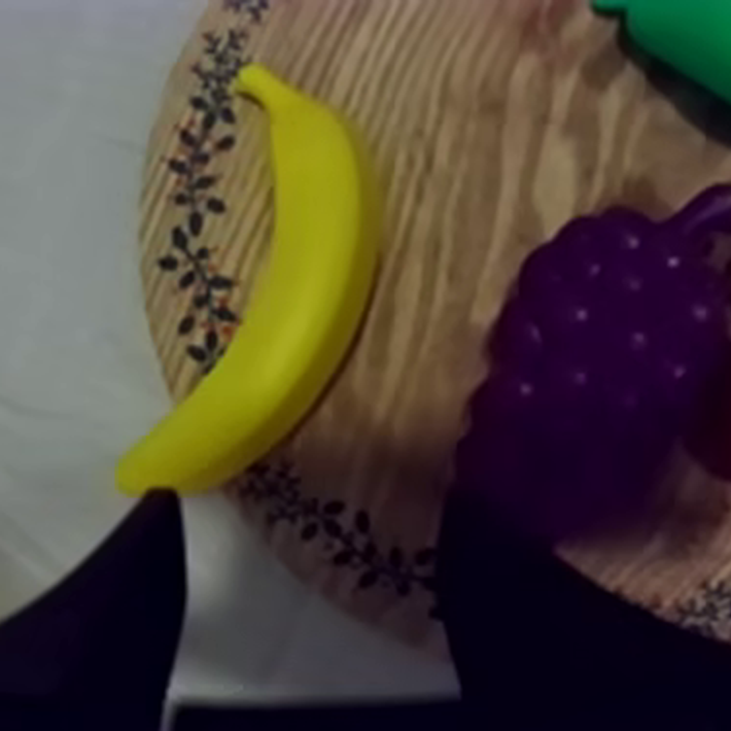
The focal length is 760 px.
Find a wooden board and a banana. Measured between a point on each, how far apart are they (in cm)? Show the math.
Wooden board: pixel (529, 127), depth ≈ 24.9 cm
Banana: pixel (249, 401), depth ≈ 23.4 cm
Difference in the image plane ≈ 13.7 cm
Depth difference = 24.9 - 23.4 = 1.5 cm
Distance = √(difference in the image plane² + depth difference²) = √(13.7² + 1.5²) = 13.8 cm
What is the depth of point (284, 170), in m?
0.243
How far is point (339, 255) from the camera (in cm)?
23.3
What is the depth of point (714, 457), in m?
0.221
